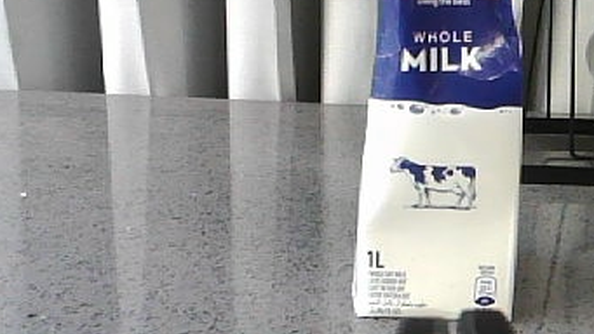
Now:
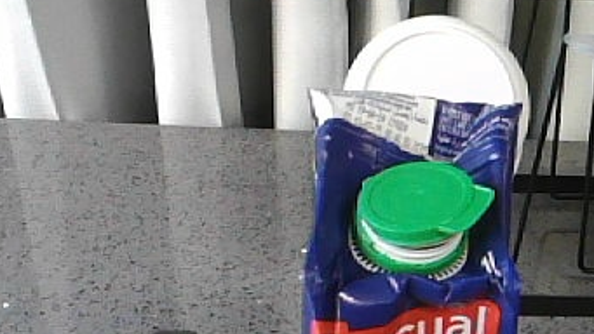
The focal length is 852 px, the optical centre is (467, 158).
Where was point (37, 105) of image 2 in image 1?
[134, 82]
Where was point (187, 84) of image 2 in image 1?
[254, 65]
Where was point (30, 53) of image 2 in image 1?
[134, 34]
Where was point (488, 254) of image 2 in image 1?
out of view
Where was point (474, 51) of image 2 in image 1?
out of view
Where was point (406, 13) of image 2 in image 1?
out of view
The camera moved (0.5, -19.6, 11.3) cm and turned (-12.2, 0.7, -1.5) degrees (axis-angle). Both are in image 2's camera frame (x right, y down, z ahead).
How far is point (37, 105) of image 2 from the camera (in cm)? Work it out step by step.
Same point in image 1: (134, 82)
Lens distortion: small
Without the rotation = (134, 82) rotated by (12.2, -0.7, 1.5) degrees = (111, -118)
Shift in y = -118 - 105 = -223 px
Pixels from centre = -118 - 158 = -276 px
Depth = (focal length * move down - pixels from centre * move ahead) / shift = (852 * (-19.6) - (-276) * 11.3) / (-223) = (-16699.2 - (-3118.8)) / (-223) = -13580.4 / (-223) = 60.9 cm
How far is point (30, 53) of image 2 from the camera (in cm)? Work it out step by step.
Same point in image 1: (134, 34)
Lens distortion: small
Without the rotation = (134, 34) rotated by (12.2, -0.7, 1.5) degrees = (108, -171)
Shift in y = -171 - 53 = -224 px
Pixels from centre = -171 - 158 = -329 px
Depth = (focal length * move down - pixels from centre * move ahead) / shift = (852 * (-19.6) - (-329) * 11.3) / (-224) = (-16699.2 - (-3717.7)) / (-224) = -12981.5 / (-224) = 58.0 cm
